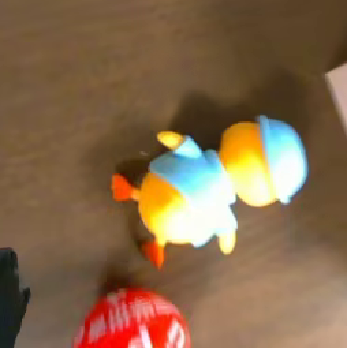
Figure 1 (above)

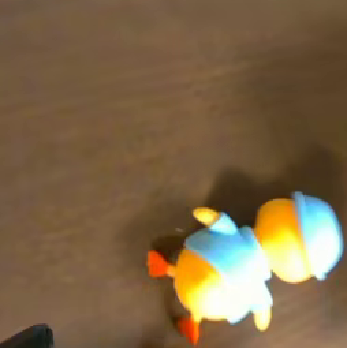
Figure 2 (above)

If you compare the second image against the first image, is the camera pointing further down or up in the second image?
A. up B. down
A.
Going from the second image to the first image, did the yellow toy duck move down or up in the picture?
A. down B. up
B.
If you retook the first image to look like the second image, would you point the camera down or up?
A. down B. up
B.
